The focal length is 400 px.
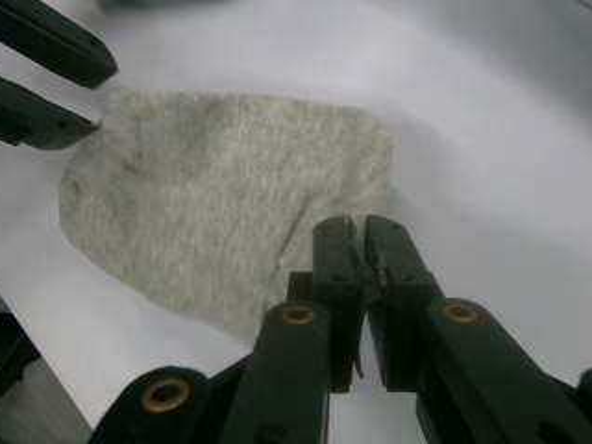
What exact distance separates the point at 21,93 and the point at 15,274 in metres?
0.094

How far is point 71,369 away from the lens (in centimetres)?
16.8

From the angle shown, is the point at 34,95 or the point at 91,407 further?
the point at 91,407

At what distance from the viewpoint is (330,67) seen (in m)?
0.156

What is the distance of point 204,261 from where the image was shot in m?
0.145

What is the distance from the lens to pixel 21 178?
0.648ft

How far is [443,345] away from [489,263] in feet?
0.248

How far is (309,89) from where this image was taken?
15.7 centimetres

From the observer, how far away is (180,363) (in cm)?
15.3

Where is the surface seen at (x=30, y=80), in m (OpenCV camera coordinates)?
(-0.132, -0.071, 0.208)

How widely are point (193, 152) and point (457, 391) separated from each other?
0.448ft

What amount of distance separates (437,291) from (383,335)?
13 mm

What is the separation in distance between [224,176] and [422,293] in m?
0.102

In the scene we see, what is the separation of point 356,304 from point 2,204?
0.196 metres

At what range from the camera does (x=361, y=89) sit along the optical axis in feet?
0.493

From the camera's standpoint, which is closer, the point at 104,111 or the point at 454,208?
the point at 454,208

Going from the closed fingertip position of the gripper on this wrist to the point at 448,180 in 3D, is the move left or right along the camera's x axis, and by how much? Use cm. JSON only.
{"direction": "right", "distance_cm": 3.6}

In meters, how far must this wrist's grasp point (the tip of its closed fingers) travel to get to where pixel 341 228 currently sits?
0.017

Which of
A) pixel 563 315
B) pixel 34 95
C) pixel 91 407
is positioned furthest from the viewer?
pixel 91 407

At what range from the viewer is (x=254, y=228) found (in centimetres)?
13.9

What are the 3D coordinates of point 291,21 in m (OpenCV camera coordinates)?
(-0.002, -0.083, 0.166)

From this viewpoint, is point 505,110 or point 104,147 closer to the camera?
point 505,110

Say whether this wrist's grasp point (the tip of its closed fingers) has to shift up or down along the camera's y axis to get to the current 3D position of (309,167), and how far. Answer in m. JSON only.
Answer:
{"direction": "up", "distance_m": 0.025}

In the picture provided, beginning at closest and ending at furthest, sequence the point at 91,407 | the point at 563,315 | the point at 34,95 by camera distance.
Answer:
1. the point at 563,315
2. the point at 34,95
3. the point at 91,407

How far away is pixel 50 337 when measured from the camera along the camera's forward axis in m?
0.175

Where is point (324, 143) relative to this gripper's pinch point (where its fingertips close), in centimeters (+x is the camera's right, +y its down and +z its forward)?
(-0.5, -3.4, 2.7)

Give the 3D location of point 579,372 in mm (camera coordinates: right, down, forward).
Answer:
(82, 44, 111)
